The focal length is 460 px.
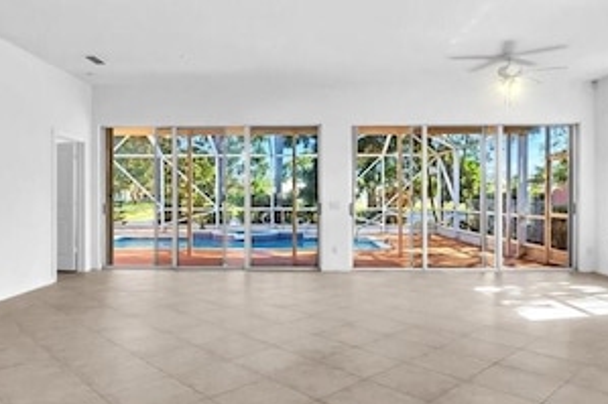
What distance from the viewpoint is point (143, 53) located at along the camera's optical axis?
19.4ft

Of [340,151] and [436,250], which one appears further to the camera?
[436,250]

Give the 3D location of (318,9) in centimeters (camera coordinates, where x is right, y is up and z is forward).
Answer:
(13, 192, 460)

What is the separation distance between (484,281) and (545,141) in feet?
10.4

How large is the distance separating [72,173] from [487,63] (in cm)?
639

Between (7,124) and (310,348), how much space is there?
4.49 metres

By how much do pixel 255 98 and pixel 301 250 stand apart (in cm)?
451

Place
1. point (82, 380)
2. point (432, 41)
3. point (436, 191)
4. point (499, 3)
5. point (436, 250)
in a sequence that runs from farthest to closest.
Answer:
point (436, 191), point (436, 250), point (432, 41), point (499, 3), point (82, 380)

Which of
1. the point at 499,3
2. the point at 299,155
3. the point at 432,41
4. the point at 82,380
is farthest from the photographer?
the point at 299,155

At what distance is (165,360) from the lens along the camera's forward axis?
335cm

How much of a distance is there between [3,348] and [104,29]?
3.41 m

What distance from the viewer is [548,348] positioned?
3.65 metres

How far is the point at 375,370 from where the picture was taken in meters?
3.15

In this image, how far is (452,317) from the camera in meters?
4.60

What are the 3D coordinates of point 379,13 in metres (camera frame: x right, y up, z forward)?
(0.75, 1.92, 4.71)

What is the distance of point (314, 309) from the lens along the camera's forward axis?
4.91 meters

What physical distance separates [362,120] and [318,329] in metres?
4.26

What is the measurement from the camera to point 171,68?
6.55m

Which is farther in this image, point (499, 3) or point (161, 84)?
point (161, 84)

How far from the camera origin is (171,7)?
4.50 m

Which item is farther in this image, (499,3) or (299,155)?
(299,155)

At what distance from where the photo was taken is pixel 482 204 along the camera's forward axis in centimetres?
801

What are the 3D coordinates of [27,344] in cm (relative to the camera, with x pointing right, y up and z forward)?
(-226, -116, 368)
